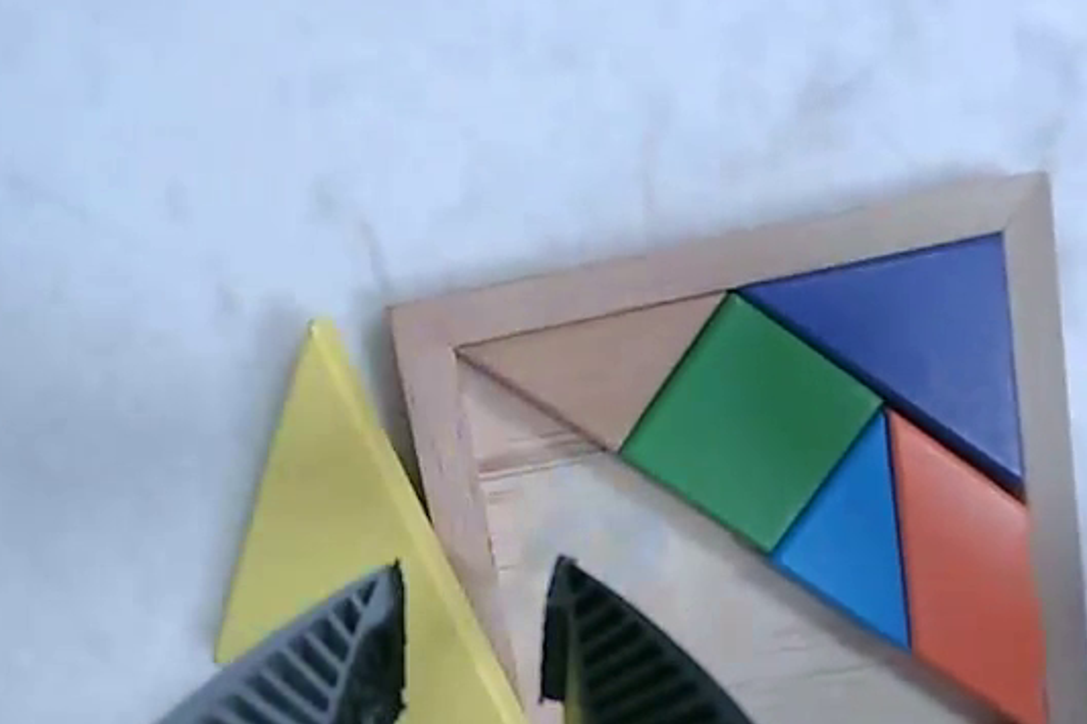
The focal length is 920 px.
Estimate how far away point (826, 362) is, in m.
0.163
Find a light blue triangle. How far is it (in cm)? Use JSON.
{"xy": [847, 537], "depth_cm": 16.8}
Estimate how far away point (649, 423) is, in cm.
16.4
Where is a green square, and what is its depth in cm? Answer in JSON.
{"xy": [749, 421], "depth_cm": 16.4}
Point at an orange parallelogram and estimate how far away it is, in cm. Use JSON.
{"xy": [969, 567], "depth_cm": 17.1}
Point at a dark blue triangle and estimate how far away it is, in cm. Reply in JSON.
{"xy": [918, 343], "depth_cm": 16.3}
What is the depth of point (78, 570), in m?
0.174
